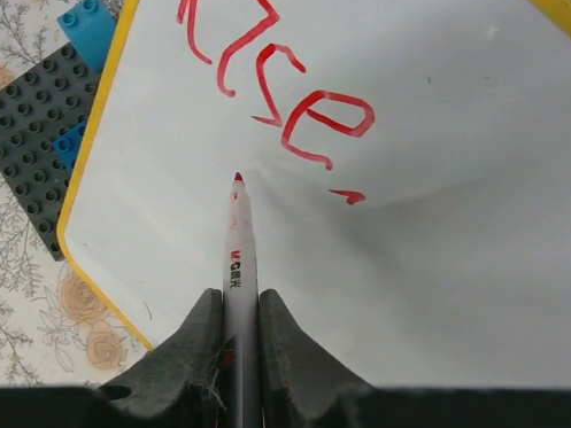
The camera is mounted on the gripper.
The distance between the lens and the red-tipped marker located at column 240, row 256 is 6 in.
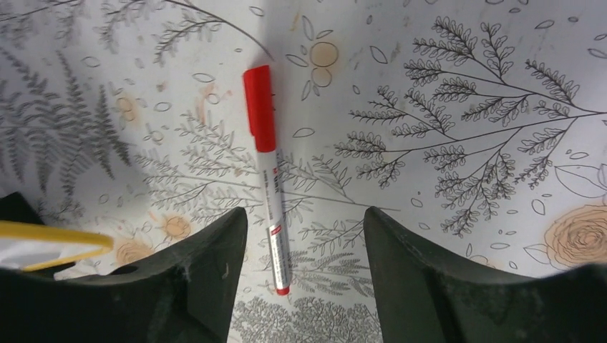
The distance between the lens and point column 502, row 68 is 5 in.
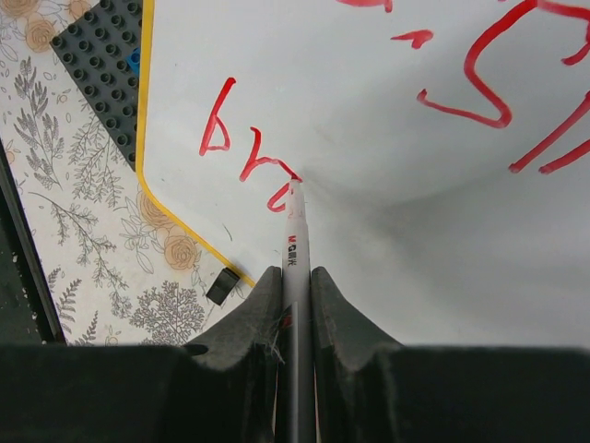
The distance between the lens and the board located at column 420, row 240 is 7 in.
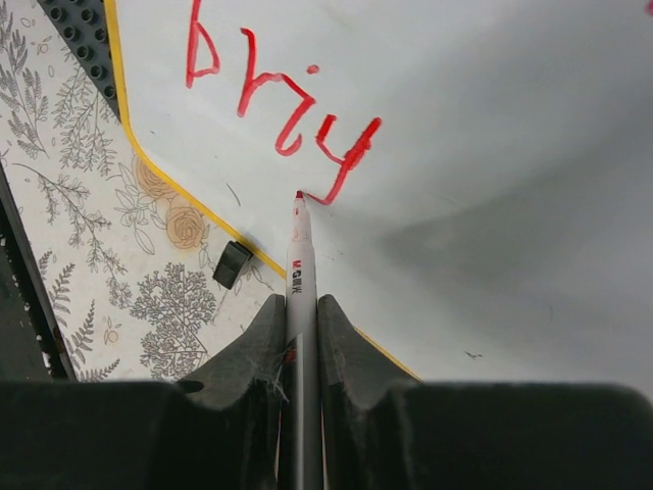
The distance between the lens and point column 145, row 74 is 8 in.
